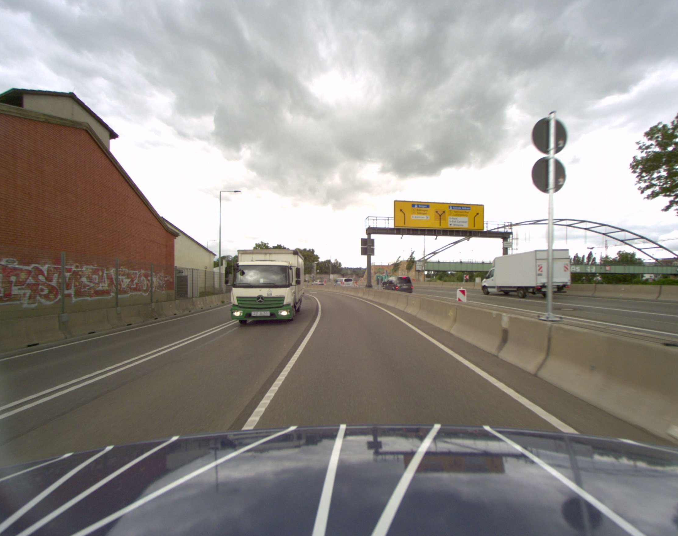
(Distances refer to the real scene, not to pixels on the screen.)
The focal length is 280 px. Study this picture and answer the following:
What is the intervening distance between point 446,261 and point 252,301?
63.7 m

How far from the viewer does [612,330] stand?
7.67 metres

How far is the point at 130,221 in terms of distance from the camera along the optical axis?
53.1 feet

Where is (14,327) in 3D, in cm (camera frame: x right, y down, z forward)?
(-911, 169, 793)

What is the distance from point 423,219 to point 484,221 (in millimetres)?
6096

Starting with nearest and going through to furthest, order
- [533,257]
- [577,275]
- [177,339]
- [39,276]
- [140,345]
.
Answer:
[140,345] < [177,339] < [39,276] < [577,275] < [533,257]

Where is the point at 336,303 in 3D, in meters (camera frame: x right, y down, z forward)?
(-0.15, 2.67, 20.43)

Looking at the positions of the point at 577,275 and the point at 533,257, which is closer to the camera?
the point at 577,275

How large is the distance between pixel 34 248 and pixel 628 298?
90.6ft

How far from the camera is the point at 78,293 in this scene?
480 inches

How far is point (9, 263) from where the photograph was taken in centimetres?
943

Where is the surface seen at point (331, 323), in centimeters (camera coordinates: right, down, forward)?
(-27, 225, 1123)

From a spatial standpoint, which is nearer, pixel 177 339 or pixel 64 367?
pixel 64 367

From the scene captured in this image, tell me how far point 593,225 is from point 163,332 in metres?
101

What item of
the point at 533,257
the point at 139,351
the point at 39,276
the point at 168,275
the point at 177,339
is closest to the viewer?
the point at 139,351

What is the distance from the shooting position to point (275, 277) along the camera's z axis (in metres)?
12.0

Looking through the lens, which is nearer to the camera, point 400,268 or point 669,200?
point 669,200

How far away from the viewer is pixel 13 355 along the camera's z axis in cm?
760

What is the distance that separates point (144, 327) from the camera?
1222 centimetres

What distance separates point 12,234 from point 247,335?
27.9 feet

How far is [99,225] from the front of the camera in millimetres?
13671

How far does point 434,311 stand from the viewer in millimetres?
9189

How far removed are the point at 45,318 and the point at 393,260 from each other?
5934 cm
